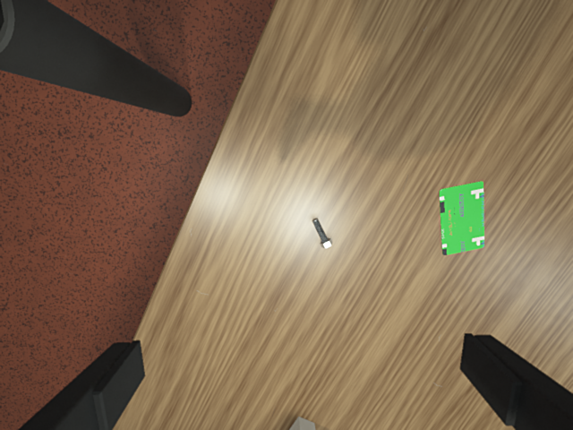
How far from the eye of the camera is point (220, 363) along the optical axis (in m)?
0.38

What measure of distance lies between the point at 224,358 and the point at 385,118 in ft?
1.18

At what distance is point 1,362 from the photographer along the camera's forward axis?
1.04 m

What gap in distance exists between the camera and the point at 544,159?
0.34 meters

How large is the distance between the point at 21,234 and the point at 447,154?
1206mm

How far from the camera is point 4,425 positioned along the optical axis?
43.53 inches

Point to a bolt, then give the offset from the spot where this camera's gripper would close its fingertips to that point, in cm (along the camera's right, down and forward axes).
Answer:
[321, 234], offset (3.6, -2.3, 24.4)

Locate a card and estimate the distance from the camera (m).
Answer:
[462,218], 0.353 m

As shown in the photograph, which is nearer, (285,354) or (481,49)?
(481,49)

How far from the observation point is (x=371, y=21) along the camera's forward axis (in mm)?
295

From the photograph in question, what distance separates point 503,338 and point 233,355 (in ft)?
1.23

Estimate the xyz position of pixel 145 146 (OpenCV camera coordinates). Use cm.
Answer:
(-43.4, -21.1, 88.7)

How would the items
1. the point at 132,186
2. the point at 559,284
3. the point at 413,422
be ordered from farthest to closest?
the point at 132,186, the point at 413,422, the point at 559,284

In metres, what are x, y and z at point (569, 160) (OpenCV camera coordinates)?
(0.338, -0.065, 0.344)

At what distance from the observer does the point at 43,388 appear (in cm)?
107.5

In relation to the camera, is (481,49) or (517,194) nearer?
(481,49)

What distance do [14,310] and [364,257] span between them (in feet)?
4.08

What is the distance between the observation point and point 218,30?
82.2cm

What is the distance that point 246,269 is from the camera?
0.35 m
